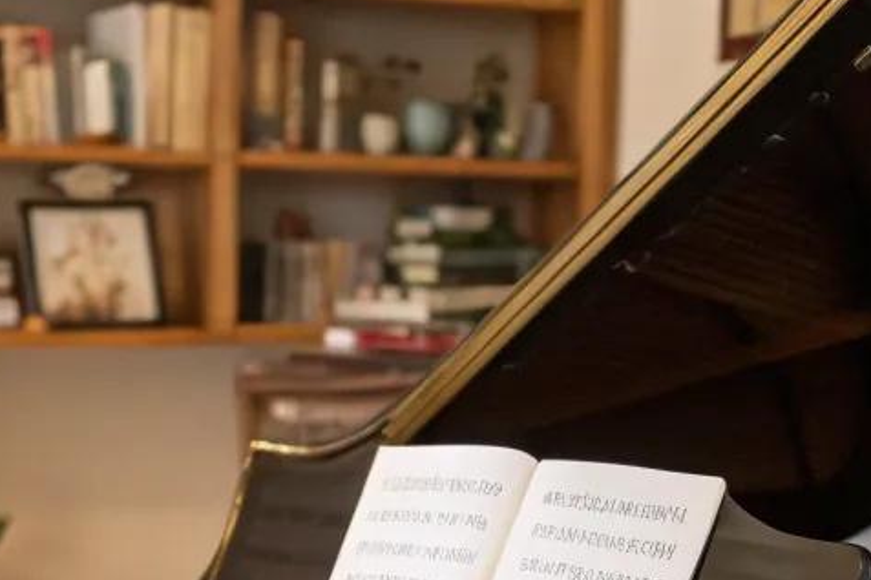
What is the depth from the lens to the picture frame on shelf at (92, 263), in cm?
405.1
